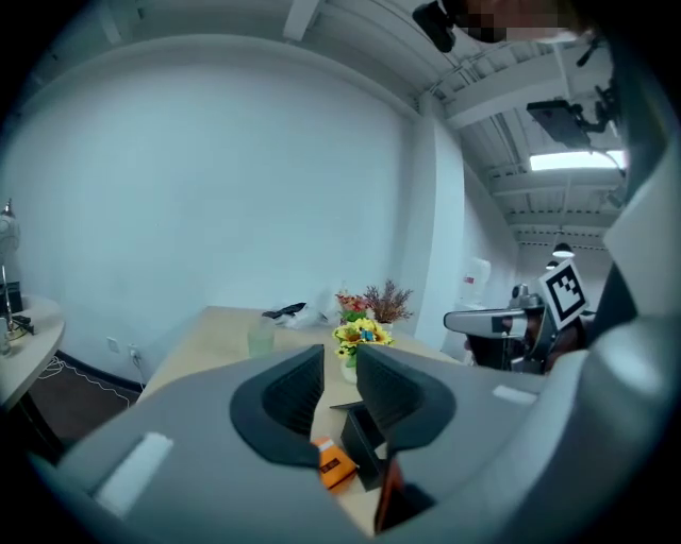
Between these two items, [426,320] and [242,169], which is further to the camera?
[426,320]

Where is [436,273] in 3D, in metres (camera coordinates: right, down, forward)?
(0.703, 0.020, 1.078)

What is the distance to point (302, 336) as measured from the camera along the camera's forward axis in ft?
1.983

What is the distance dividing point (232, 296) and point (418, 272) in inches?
45.95

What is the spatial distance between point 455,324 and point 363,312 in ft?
1.600

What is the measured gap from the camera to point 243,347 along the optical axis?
0.439 metres

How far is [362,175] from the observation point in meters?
0.965

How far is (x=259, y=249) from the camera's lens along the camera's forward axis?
735 mm

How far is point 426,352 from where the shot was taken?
581 millimetres

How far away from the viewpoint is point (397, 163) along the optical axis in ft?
3.590

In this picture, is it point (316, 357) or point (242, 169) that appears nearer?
point (316, 357)

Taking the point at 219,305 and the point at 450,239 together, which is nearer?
the point at 219,305

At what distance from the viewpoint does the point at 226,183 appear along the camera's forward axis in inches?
24.10

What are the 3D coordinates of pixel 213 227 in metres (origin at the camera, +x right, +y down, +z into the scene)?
(-0.591, -0.200, 0.617)

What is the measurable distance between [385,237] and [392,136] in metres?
0.865

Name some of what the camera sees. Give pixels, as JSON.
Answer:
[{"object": "box", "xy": [361, 431]}, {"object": "packet", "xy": [334, 466]}]

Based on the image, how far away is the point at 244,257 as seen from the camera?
705mm

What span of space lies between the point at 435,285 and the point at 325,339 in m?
0.914
